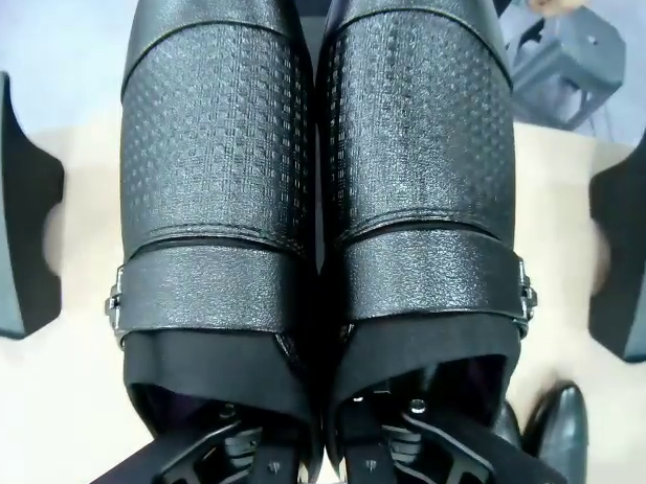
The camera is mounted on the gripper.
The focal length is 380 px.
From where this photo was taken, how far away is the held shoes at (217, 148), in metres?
Its depth is about 0.101 m.
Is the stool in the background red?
No, it's grey.
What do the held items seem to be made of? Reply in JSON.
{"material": "leather or imitation leather"}
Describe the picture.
A gripper holds a pair of black textured slip-on shoes with buckled straps above a pale surface, with more dark shoes at the lower right and a grey stool in the background.
